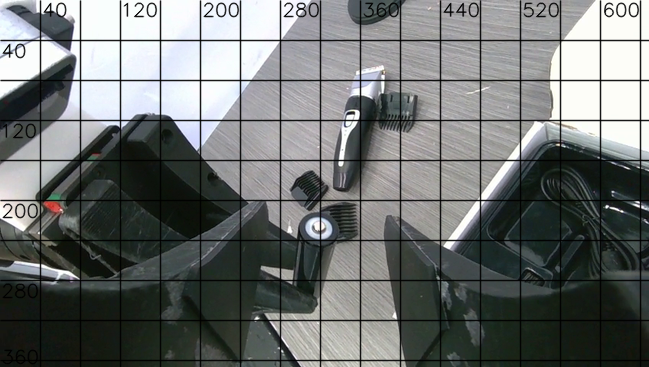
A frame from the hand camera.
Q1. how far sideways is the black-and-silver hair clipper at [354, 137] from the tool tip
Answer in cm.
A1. 3.7 centimeters right

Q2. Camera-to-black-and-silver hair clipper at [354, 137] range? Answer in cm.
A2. approximately 41.4 centimeters

